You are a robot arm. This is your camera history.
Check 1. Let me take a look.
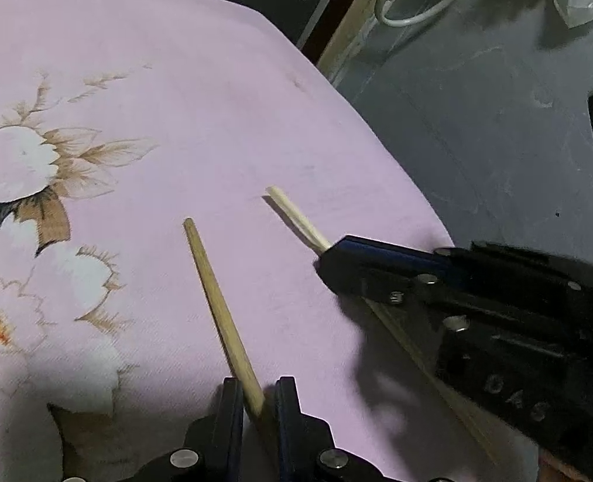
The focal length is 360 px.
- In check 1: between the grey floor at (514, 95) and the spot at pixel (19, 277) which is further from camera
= grey floor at (514, 95)
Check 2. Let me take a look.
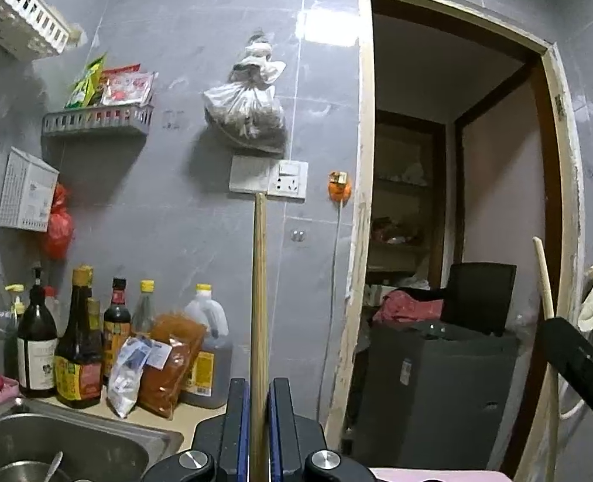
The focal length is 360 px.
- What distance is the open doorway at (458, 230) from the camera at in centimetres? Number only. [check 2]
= 196.7
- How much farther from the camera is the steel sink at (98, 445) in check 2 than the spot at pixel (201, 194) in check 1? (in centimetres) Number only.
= 31.4
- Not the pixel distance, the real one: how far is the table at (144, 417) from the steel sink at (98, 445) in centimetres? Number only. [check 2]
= 10.8
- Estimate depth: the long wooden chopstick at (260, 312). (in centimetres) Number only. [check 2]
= 13.9
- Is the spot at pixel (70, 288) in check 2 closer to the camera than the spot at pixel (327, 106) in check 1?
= No.
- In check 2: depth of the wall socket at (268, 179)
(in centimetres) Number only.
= 79.8
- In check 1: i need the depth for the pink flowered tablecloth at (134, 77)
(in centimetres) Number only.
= 18.7
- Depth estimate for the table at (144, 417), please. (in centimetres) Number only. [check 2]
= 56.2
